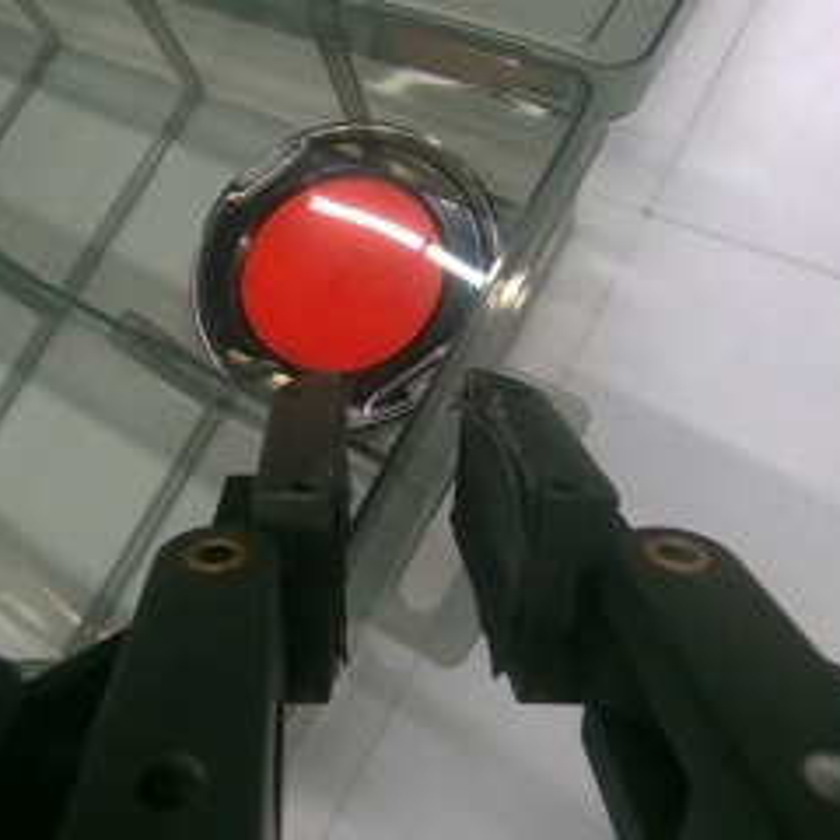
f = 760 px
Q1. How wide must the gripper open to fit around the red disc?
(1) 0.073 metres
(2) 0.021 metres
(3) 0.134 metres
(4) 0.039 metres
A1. 4

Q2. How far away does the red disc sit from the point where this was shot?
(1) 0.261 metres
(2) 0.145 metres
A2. 2

